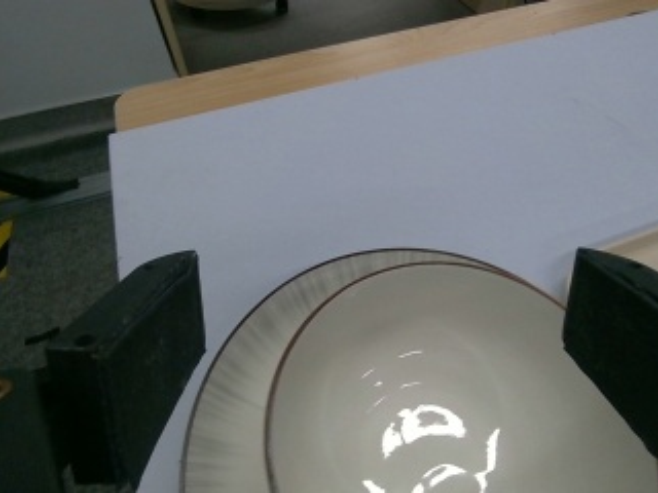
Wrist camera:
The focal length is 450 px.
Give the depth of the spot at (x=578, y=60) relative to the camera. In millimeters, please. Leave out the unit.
382
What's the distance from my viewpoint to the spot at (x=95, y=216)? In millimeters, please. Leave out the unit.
1330
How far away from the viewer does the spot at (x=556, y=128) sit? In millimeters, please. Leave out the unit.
327
